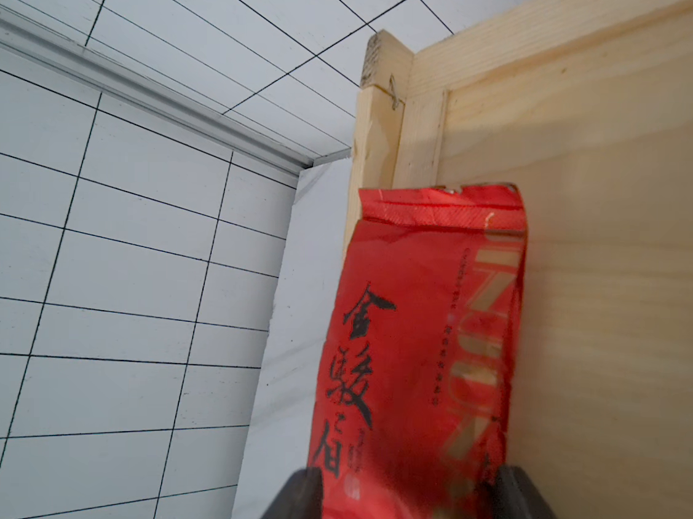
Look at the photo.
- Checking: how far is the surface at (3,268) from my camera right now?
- The surface at (3,268) sits about 19.9 inches away.
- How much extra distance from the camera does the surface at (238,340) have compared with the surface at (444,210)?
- Close to 21.8 inches.
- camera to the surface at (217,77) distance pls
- The surface at (217,77) sits about 20.4 inches away.
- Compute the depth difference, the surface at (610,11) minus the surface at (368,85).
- I'd say -2.1 inches.
